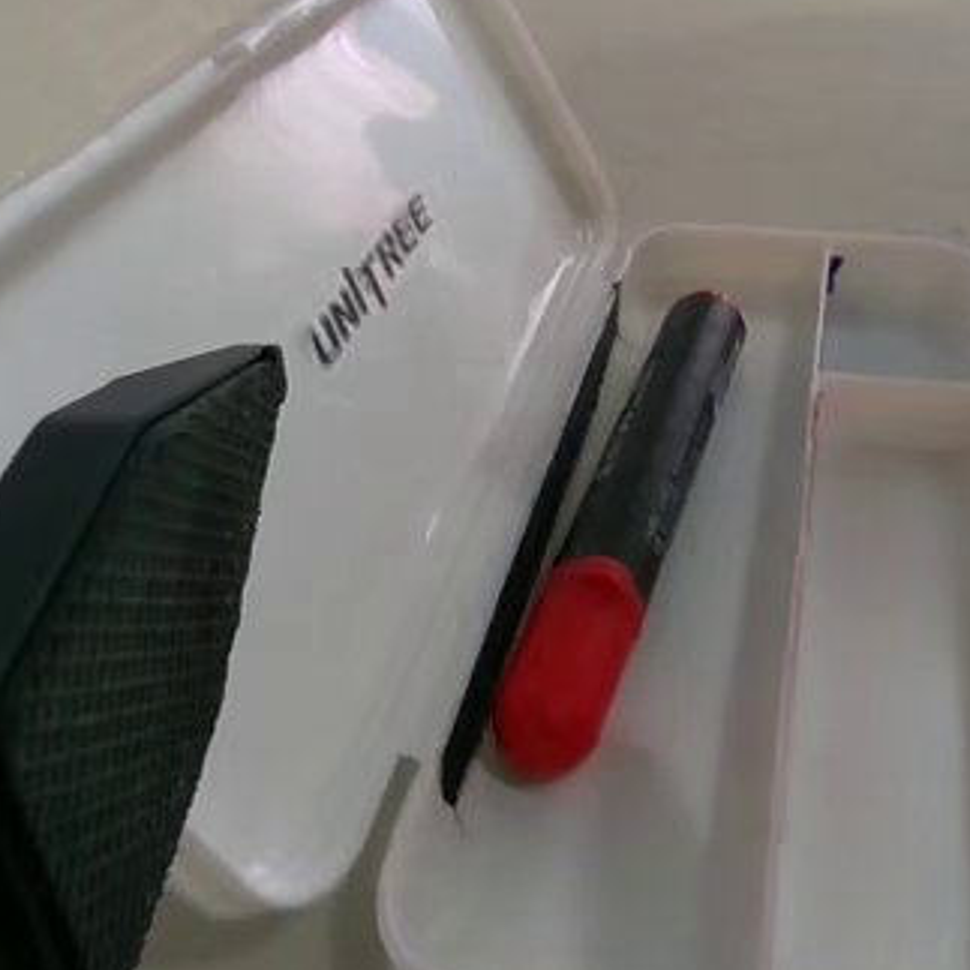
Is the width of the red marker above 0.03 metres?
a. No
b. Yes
a
